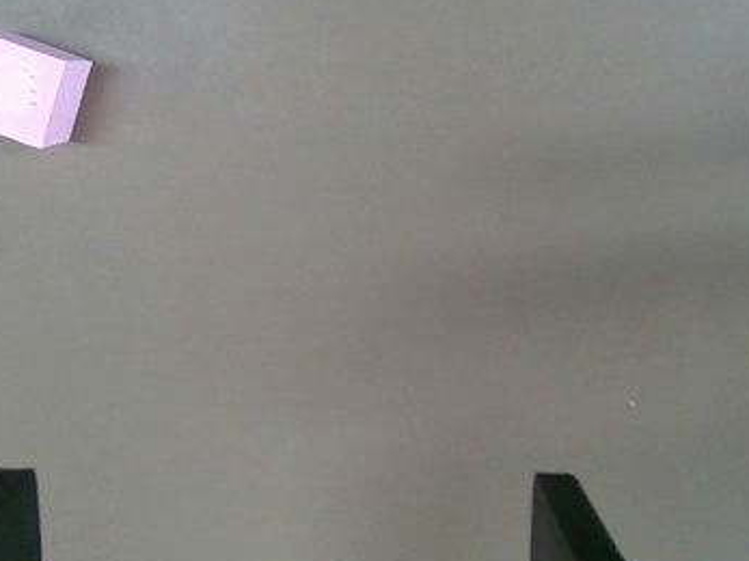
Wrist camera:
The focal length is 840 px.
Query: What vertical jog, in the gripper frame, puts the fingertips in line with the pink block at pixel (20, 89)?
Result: Move the gripper 10.4cm up.
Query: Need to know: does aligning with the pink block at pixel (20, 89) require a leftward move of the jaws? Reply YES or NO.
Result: YES
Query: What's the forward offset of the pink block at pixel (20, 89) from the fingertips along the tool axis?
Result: Around 38.5cm forward.
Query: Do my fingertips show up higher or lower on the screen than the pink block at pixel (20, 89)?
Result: In the shot, the fingertips appear lower than the pink block at pixel (20, 89).
